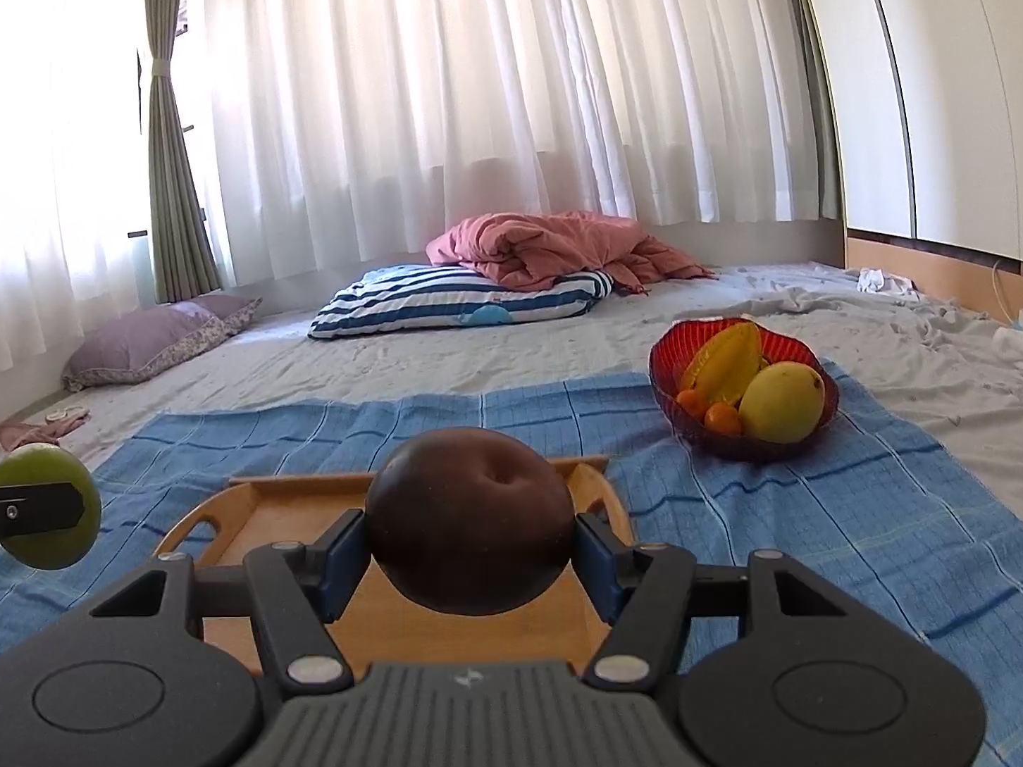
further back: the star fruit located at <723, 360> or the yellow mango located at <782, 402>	The star fruit
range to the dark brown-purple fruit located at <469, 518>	5 inches
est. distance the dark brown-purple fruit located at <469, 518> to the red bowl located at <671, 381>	19 inches
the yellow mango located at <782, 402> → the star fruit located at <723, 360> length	4 inches
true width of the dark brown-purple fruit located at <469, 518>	2 inches
